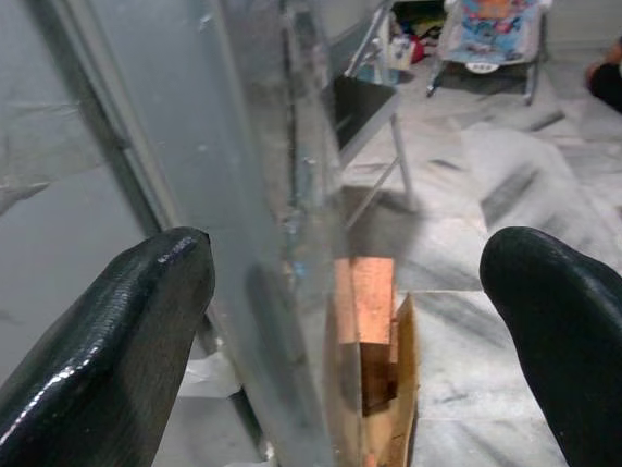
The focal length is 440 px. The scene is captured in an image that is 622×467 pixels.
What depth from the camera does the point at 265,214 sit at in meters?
0.162

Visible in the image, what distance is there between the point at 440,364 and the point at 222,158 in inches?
34.51

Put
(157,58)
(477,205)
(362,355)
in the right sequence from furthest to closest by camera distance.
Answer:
1. (477,205)
2. (362,355)
3. (157,58)

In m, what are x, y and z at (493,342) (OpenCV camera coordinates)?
(0.390, 0.233, 0.935)

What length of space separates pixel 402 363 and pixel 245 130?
0.824m

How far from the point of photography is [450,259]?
1.105m

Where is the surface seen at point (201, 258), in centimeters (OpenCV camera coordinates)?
(-2.4, 0.5, 9.7)

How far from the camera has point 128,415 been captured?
0.216 ft

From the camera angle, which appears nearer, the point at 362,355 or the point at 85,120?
the point at 85,120

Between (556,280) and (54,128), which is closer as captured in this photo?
(556,280)

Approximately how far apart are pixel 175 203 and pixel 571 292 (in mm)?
119

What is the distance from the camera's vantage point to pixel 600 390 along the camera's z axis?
0.213 feet

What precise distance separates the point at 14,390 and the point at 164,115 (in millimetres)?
93

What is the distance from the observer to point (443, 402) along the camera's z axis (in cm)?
85.9

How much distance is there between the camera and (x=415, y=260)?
1114mm

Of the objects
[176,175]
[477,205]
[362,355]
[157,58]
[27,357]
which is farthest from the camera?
[477,205]

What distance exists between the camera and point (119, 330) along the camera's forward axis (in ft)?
0.209

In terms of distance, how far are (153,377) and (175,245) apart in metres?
0.026

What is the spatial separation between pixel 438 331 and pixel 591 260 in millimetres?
942

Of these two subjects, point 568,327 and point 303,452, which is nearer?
point 568,327

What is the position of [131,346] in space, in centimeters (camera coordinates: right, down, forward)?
(-2.6, 1.6, 6.4)

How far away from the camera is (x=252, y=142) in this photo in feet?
0.477

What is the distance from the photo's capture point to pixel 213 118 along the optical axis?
0.134m
